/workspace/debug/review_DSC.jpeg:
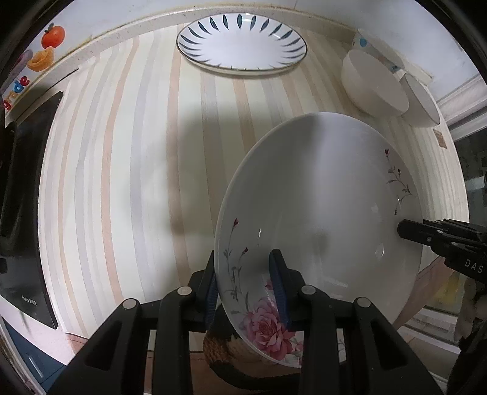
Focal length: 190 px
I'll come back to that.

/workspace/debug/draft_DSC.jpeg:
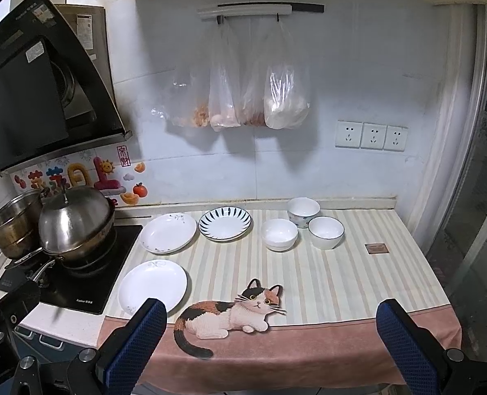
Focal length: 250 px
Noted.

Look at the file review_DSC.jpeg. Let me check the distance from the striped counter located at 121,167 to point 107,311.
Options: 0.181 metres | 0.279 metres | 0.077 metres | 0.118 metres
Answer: 0.181 metres
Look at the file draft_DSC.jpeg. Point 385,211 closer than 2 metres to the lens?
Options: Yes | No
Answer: Yes
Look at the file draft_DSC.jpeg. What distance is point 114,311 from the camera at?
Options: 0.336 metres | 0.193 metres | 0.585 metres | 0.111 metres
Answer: 0.585 metres
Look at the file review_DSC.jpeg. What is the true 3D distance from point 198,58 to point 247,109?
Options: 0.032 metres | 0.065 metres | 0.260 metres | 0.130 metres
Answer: 0.130 metres
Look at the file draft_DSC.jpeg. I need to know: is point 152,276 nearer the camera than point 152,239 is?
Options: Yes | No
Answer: Yes
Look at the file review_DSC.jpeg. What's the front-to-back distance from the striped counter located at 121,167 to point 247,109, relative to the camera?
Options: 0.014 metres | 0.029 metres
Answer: 0.029 metres
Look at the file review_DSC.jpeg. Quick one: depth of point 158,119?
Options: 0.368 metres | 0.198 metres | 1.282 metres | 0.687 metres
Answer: 0.198 metres
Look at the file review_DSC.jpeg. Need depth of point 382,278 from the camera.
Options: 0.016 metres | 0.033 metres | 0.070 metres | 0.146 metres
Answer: 0.146 metres
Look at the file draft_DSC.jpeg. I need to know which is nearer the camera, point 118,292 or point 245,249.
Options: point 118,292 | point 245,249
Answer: point 118,292
